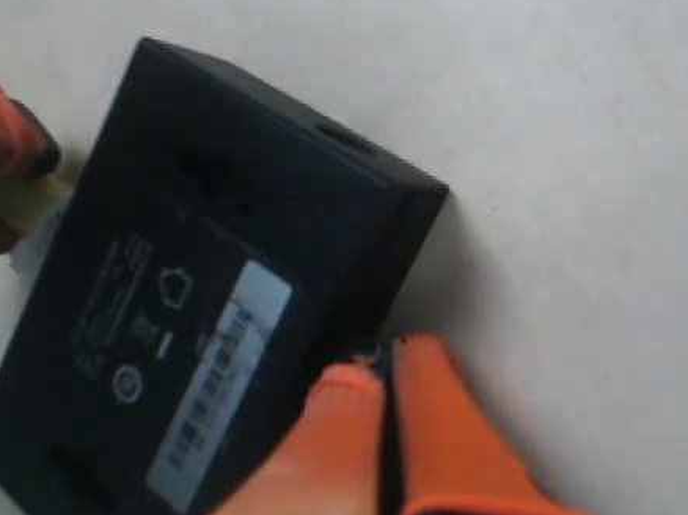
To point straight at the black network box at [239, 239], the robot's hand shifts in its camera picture up.
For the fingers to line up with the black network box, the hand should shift 22 mm to the left.
